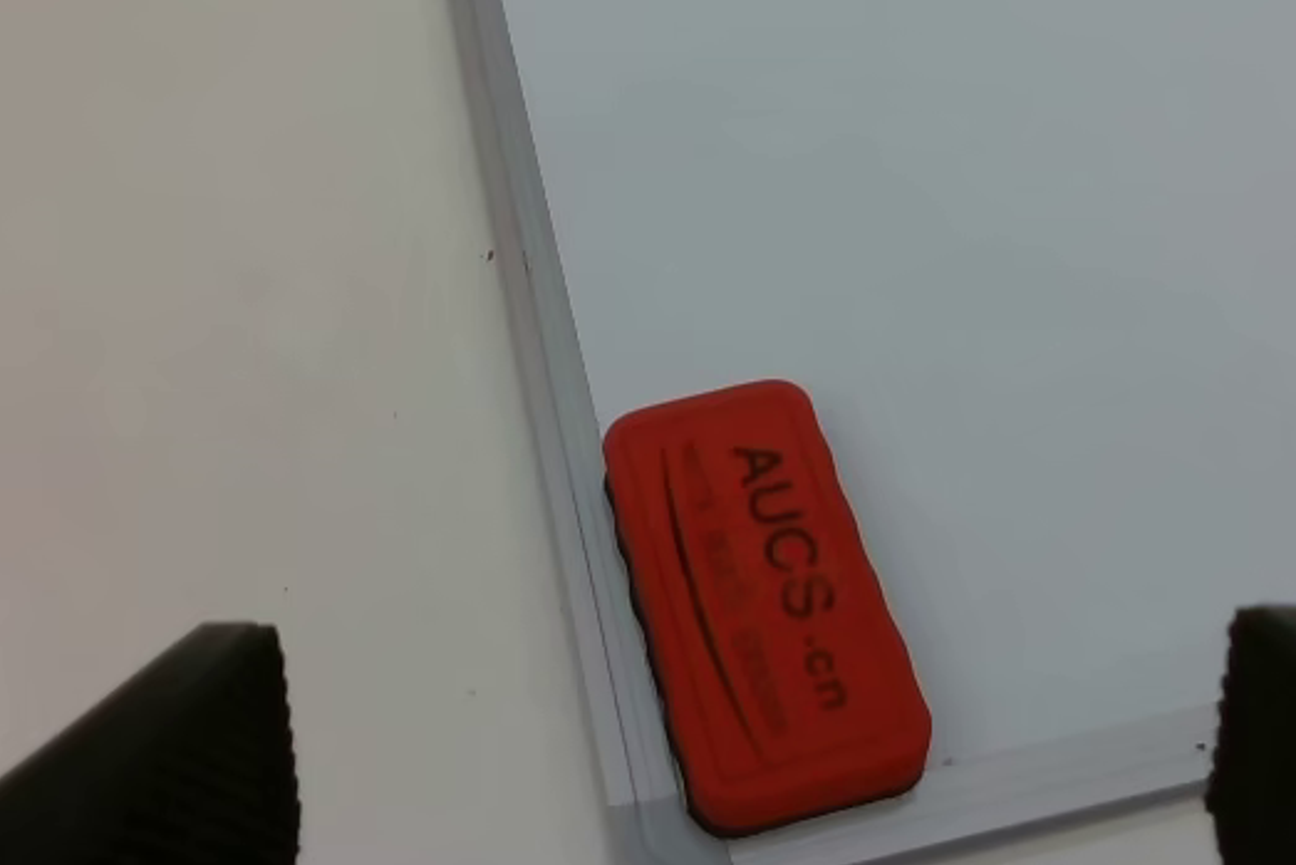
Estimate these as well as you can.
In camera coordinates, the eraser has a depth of 0.358 m.
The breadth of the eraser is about 0.057 m.
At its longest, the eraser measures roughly 0.110 m.
